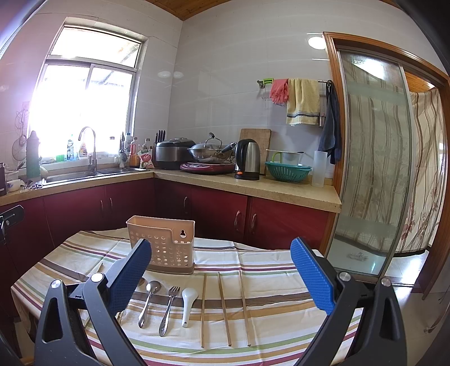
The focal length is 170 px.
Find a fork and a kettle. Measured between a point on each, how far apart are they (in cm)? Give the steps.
Fork: pixel (174, 290), depth ≈ 36.8 cm
Kettle: pixel (247, 149), depth ≈ 91.3 cm
Offset across the image ≈ 54.8 cm
Depth offset = 91.3 - 36.8 = 54.5 cm
Total distance = √(offset across the image² + depth offset²) = √(54.8² + 54.5²) = 77.3 cm
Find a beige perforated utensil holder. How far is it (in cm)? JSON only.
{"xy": [171, 238], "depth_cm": 40.8}
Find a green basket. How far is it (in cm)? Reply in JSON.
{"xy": [281, 172], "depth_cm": 95.1}
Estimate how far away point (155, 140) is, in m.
1.433
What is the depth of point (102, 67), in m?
1.044
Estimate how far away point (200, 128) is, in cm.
157.0
